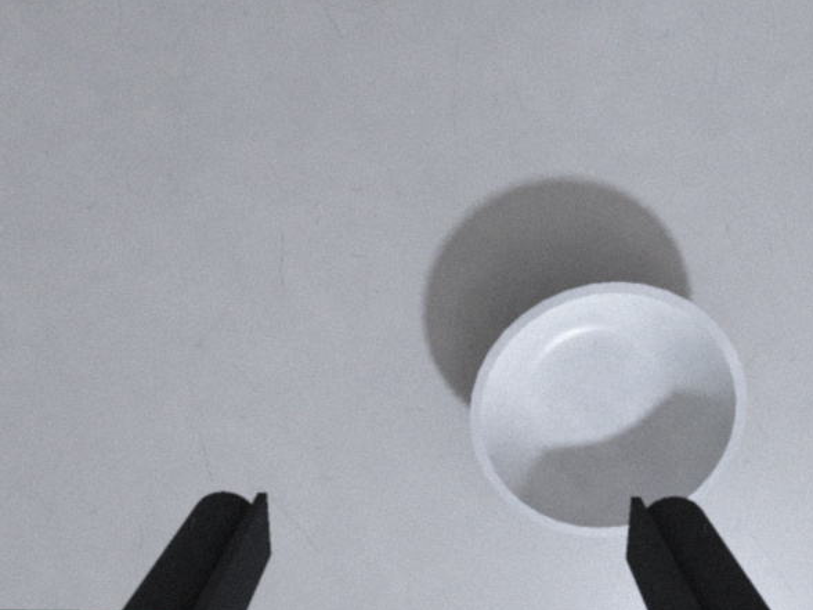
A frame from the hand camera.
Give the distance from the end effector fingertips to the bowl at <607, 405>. 95mm.
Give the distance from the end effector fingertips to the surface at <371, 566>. 114mm.
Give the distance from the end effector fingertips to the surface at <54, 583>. 178mm.
